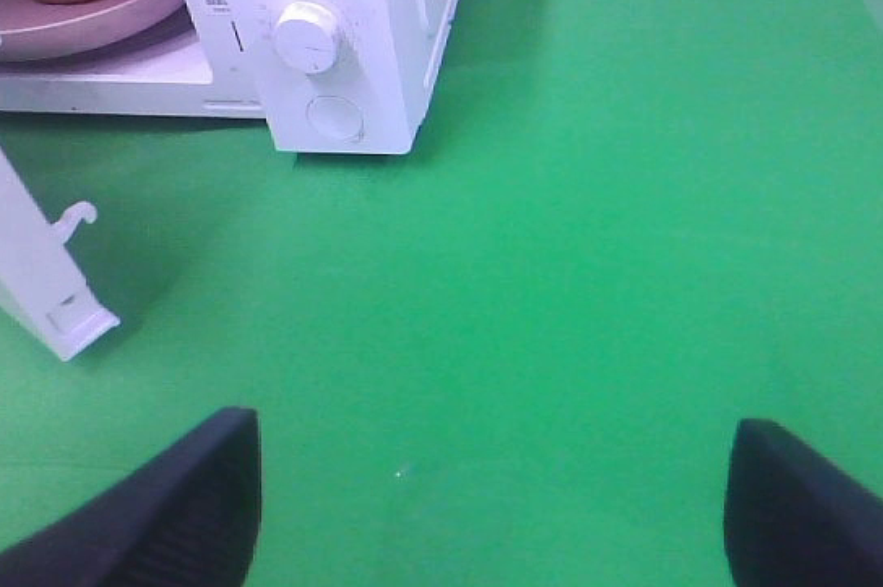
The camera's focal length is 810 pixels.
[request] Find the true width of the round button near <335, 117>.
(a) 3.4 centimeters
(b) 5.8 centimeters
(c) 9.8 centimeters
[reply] (a)
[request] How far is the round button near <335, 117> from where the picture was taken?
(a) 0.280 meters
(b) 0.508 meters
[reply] (b)
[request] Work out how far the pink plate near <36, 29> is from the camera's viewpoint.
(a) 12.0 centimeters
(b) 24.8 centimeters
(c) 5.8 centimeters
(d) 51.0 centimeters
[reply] (d)
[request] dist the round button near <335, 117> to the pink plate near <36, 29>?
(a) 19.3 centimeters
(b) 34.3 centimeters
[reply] (a)
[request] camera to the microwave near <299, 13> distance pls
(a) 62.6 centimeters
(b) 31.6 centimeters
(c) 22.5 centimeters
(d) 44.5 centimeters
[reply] (d)
